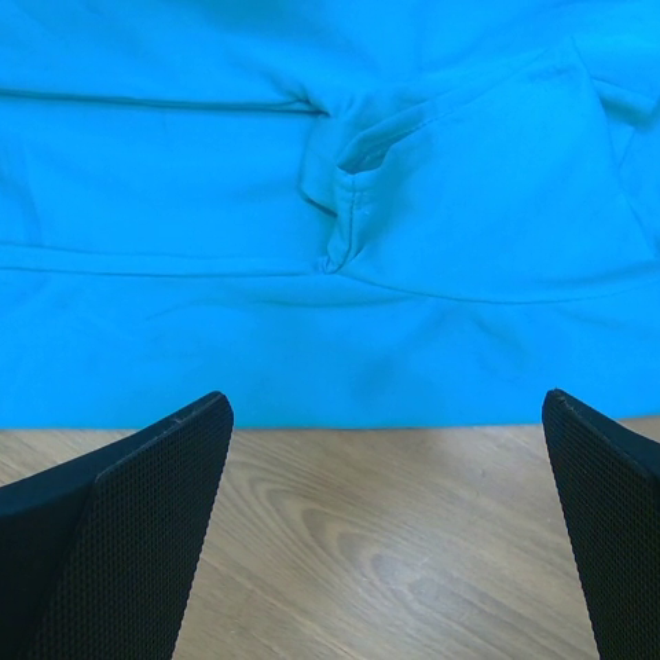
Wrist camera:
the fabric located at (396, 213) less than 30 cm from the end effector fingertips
Yes.
